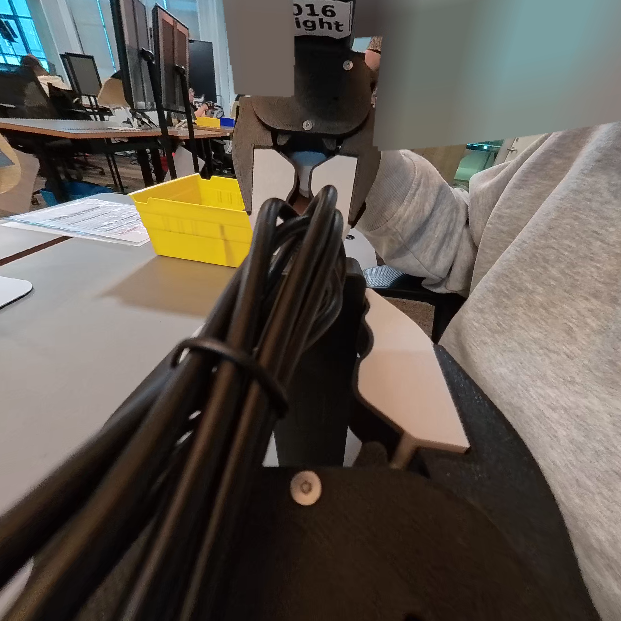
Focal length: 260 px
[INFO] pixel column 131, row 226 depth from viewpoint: 55.3 centimetres
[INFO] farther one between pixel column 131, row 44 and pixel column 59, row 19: pixel column 59, row 19
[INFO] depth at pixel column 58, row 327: 30.0 centimetres
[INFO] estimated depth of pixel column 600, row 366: 15.5 centimetres
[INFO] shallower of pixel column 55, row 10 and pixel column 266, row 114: pixel column 266, row 114
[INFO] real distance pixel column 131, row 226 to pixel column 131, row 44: 71.9 centimetres
